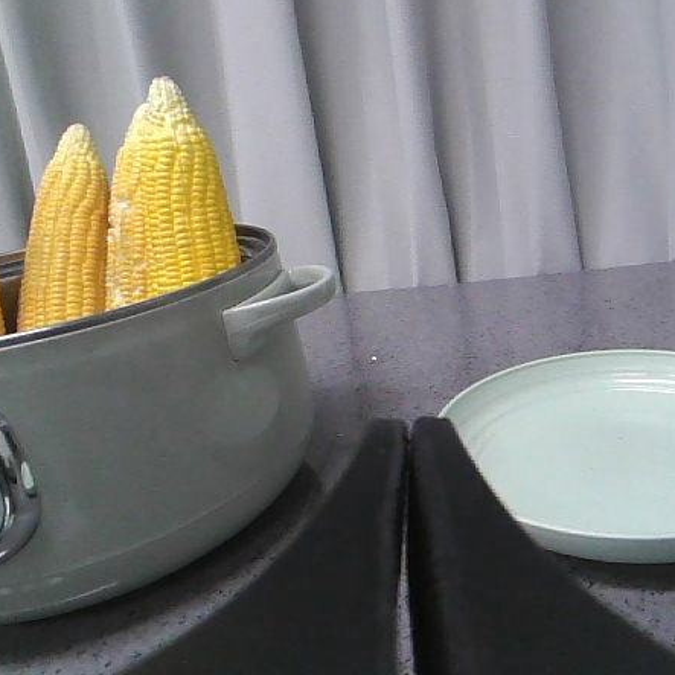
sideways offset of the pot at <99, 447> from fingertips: left by 5in
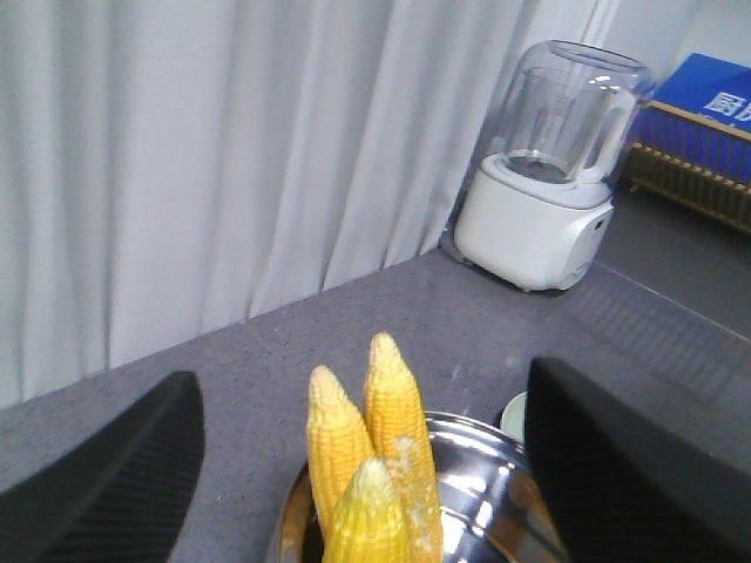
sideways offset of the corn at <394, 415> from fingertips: right by 1in
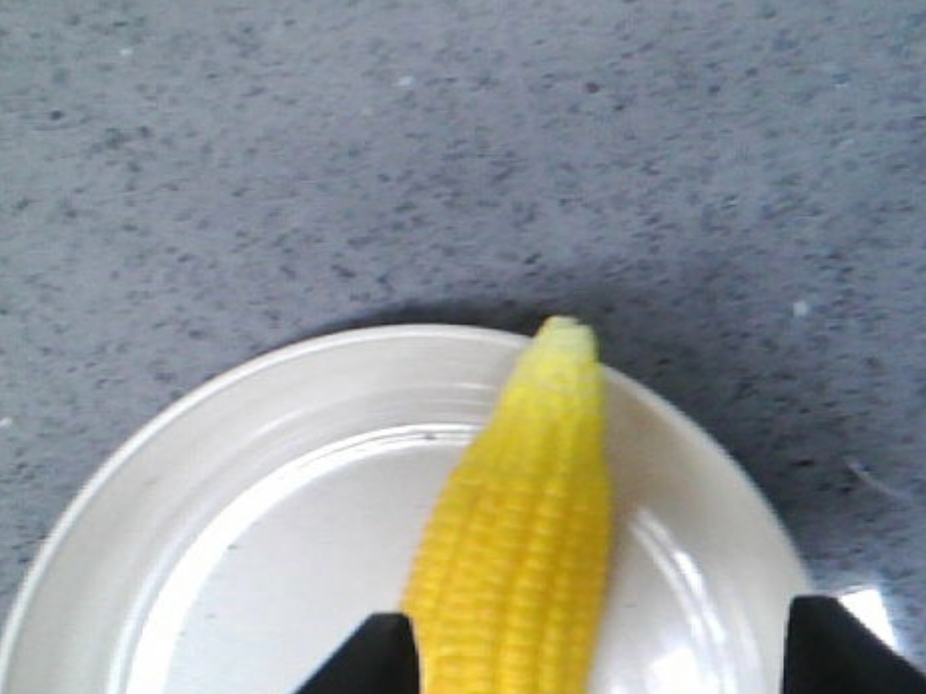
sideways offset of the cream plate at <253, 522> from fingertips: left by 3in
